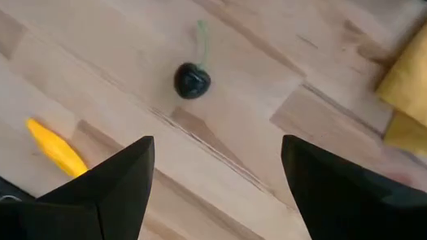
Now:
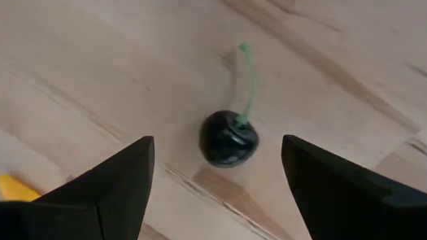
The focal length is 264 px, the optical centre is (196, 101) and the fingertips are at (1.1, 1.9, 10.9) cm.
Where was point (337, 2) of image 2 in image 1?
out of view
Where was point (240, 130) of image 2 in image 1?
[199, 72]
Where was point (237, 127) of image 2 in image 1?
[197, 70]
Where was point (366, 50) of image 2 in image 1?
[272, 25]
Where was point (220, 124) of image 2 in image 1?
[186, 68]
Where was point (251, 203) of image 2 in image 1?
[209, 132]
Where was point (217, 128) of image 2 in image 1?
[184, 70]
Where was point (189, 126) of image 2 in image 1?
[167, 76]
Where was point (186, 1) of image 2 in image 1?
out of view
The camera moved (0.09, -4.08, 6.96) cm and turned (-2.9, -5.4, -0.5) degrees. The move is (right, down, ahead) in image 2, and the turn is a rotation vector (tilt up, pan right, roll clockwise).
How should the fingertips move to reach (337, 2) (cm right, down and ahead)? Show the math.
In image 1: out of view, so can't triangulate
Depth by eye ≈ 10.4 cm
Right of the camera = (x - centre x) * depth / focal length = (337 - 196) * 10.4 / 264 = 5.6 cm
Down from the camera = (y - centre y) * depth / focal length = (2 - 101) * 10.4 / 264 = -3.9 cm
From the fingertips = (right, down, depth) - fingertips = (5.6, -3.9, 10.4) - (1.1, 1.9, 10.9) = (4.5, -5.8, -0.5) cm
Between the fingers? no
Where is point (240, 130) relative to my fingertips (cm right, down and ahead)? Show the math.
In image 1: (199, 72)
Lens distortion: small
Without the rotation = (199, 72) rotated by (2.9, 5.4, 0.5) degrees = (224, 58)
Parallax in y = 58 - 130 = -72 px
Pixels from centre = 58 - 101 = -43 px
Depth = (focal length * move down - pixels from centre * move ahead) / parallax = (264 * (-4.08) - (-43) * 6.96) / (-72) = (-1077.12 - (-299.28)) / (-72) = -777.84 / (-72) = 10.8 cm
Right of the camera = (x - centre x) * depth / focal length = (240 - 196) * 10.8 / 264 = 1.8 cm
Down from the camera = (y - centre y) * depth / focal length = (130 - 101) * 10.8 / 264 = 1.2 cm
From the fingertips = (right, down, depth) - fingertips = (1.8, 1.2, 10.8) - (1.1, 1.9, 10.9) = (0.7, -0.7, -0.1) cm
Between the fingers? yes
